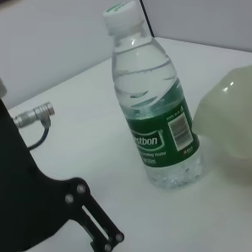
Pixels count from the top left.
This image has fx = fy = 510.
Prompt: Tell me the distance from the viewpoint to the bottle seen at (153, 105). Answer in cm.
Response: Approximately 45.2 cm

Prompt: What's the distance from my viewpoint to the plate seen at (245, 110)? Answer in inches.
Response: Approximately 20.9 in

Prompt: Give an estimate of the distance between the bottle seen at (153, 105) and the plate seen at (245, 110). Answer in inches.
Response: Approximately 5.0 in

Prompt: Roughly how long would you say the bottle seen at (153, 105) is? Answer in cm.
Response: Approximately 17.7 cm

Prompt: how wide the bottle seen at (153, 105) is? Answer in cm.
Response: Approximately 5.9 cm

